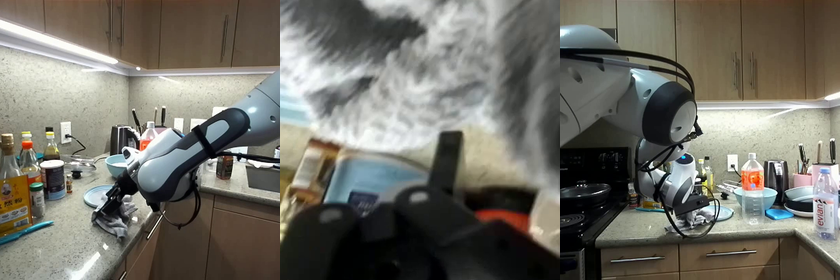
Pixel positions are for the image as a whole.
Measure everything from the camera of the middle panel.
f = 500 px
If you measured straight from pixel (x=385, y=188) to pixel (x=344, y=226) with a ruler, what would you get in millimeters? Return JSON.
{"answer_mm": 281}

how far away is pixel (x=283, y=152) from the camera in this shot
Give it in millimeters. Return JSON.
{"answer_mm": 451}

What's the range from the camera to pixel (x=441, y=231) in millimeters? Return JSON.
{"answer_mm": 104}

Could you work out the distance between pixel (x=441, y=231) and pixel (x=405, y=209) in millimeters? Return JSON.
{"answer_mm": 14}

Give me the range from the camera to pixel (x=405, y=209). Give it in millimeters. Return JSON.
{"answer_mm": 115}

